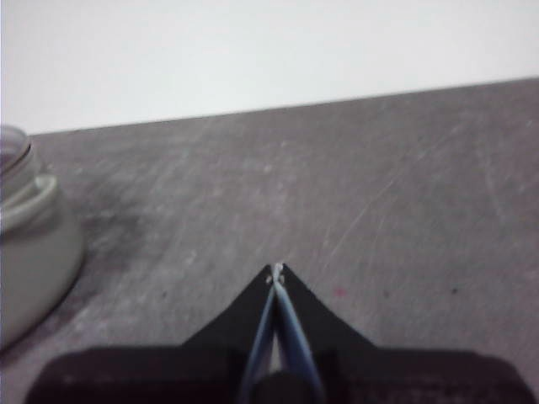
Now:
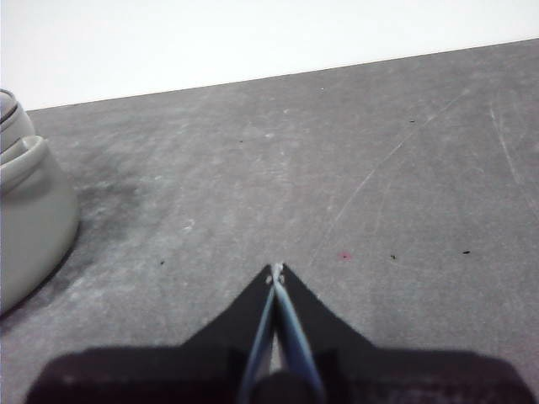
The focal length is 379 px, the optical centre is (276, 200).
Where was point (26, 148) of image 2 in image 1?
[39, 188]
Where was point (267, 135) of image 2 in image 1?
[266, 168]
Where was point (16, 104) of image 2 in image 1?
[29, 143]
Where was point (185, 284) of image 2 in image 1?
[187, 317]
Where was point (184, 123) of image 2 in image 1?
[185, 153]
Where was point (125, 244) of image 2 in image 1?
[129, 275]
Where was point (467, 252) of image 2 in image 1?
[455, 291]
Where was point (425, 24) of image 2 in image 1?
[416, 64]
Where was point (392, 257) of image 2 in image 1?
[385, 294]
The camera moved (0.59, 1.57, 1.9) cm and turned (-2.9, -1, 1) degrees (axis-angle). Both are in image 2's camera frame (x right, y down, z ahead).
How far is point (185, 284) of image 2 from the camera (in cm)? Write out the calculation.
In image 1: (187, 317)
Lens distortion: small
Without the rotation = (187, 317) rotated by (2.9, 1, -1) degrees = (197, 297)
Parallax in y = 297 - 284 = 13 px
Pixels from centre = 297 - 200 = 97 px
Depth = (focal length * move down - pixels from centre * move ahead) / parallax = (379 * 1.57 - 97 * 1.9) / 13 = (595.03 - 184.3) / 13 = 410.73 / 13 = 31.6 cm
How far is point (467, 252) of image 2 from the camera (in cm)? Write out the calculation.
In image 1: (455, 291)
Lens distortion: small
Without the rotation = (455, 291) rotated by (2.9, 1, -1) degrees = (463, 268)
Parallax in y = 268 - 252 = 16 px
Pixels from centre = 268 - 200 = 68 px
Depth = (focal length * move down - pixels from centre * move ahead) / parallax = (379 * 1.57 - 68 * 1.9) / 16 = (595.03 - 129.2) / 16 = 465.83 / 16 = 29.1 cm
